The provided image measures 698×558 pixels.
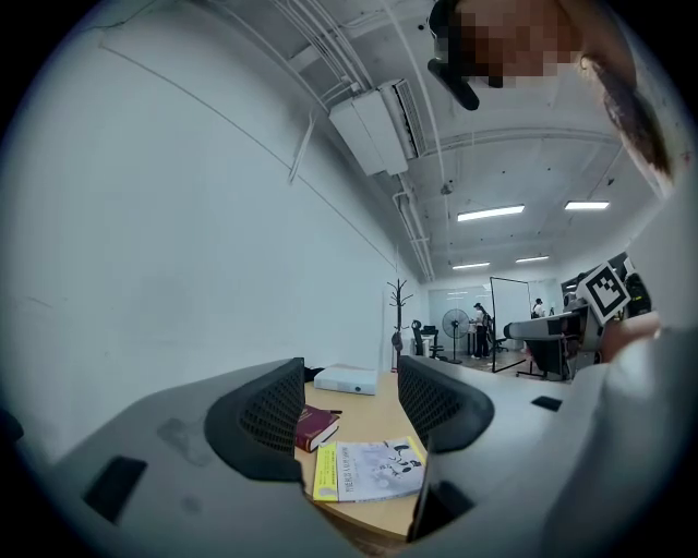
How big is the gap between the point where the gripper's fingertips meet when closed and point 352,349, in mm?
1543

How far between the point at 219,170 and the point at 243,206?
0.224 meters

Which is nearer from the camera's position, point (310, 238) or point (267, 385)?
point (267, 385)

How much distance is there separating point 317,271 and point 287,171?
29.52 inches

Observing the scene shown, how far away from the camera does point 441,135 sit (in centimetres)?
156.0

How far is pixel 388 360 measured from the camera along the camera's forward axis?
2.351 meters

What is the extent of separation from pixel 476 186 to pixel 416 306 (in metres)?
3.396

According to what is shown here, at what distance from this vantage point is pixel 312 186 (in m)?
1.209

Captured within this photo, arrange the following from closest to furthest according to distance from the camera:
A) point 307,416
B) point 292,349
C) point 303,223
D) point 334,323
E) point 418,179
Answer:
point 307,416, point 292,349, point 303,223, point 334,323, point 418,179

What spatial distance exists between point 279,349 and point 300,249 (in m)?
0.642

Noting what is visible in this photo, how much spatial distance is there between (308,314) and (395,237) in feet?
9.019

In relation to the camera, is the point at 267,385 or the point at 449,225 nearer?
the point at 267,385

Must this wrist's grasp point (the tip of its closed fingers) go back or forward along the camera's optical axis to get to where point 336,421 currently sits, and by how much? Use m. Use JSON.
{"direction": "forward", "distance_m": 0.318}

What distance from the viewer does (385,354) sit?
7.341 ft

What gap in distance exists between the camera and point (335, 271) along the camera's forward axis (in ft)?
4.575

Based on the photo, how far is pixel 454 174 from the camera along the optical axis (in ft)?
7.863

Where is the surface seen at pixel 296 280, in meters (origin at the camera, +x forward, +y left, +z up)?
(1.016, 0.350, -0.013)

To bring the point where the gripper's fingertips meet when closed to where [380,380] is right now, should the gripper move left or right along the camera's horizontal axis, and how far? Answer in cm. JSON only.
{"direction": "right", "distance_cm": 16.8}

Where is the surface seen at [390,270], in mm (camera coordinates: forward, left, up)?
(2783, -679, 134)

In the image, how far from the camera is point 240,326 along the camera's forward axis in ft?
2.236

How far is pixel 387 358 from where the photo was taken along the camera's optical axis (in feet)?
7.590

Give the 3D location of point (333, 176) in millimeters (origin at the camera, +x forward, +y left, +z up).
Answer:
(1483, 180, 1022)

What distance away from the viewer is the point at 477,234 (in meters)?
4.184

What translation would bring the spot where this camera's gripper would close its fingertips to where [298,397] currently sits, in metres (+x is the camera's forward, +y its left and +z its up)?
(-0.028, 0.039, -0.016)

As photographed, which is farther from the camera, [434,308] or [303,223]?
[434,308]

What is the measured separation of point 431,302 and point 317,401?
5045 mm

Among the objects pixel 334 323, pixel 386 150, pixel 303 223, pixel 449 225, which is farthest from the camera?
pixel 449 225
